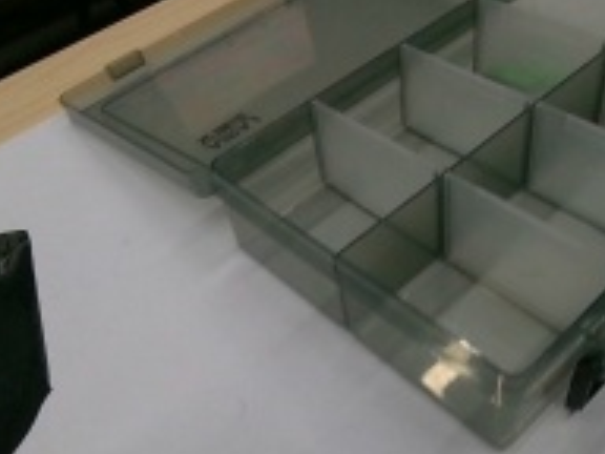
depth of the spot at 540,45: 285 mm
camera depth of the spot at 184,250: 271 mm
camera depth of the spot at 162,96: 331 mm
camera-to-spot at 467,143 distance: 276 mm
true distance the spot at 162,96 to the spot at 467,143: 147 mm
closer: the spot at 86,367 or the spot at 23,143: the spot at 86,367
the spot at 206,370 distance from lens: 228 mm
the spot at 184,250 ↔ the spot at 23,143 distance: 124 mm
